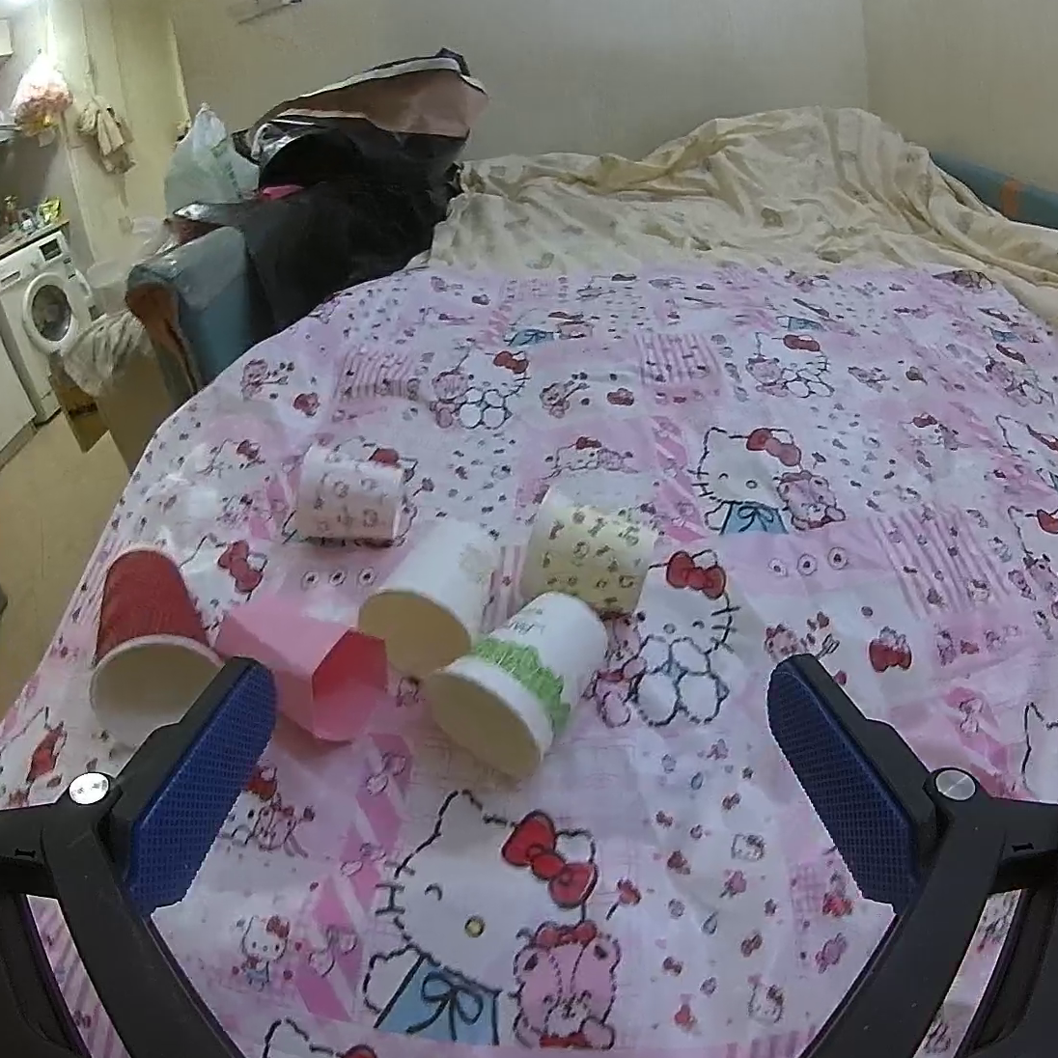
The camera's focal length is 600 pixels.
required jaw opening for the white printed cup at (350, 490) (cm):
7.9
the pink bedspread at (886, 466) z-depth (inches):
16.7
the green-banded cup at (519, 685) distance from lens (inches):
10.1
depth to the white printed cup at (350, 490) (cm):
40.1
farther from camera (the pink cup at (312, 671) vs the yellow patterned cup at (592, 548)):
yellow patterned cup
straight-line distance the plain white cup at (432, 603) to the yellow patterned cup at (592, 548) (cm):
9.7
